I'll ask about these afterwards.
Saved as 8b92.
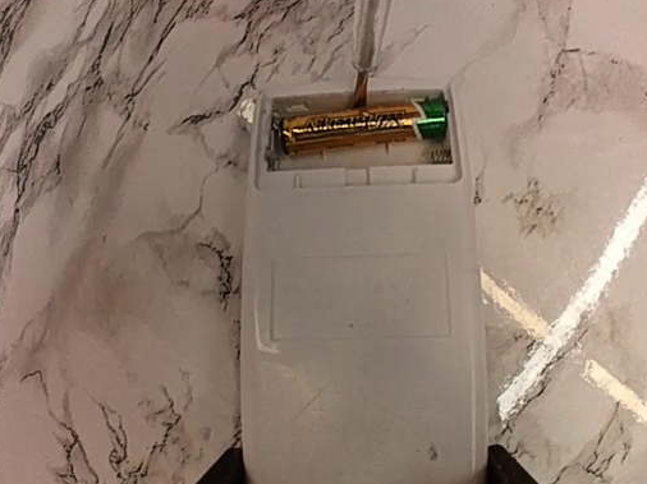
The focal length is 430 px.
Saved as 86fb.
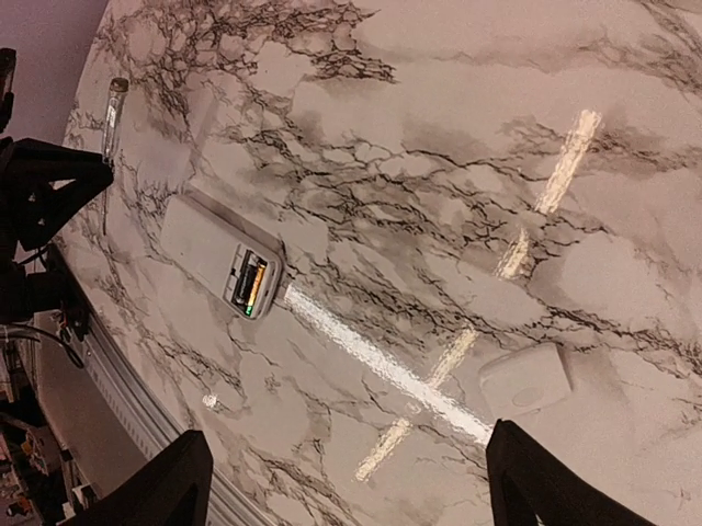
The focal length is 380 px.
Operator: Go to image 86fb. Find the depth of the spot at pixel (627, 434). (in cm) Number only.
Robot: 15.8
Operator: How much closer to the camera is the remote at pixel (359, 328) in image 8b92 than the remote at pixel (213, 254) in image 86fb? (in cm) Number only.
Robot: 19.2
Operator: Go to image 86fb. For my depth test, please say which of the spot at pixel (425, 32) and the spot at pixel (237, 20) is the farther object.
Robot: spot at pixel (237, 20)
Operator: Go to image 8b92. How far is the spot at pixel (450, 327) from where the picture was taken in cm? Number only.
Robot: 8.5
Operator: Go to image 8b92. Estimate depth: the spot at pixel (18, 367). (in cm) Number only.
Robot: 15.0
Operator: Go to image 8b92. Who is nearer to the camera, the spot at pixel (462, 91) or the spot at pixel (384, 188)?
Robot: spot at pixel (384, 188)
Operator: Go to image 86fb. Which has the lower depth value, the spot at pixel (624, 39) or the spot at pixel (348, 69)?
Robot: spot at pixel (624, 39)
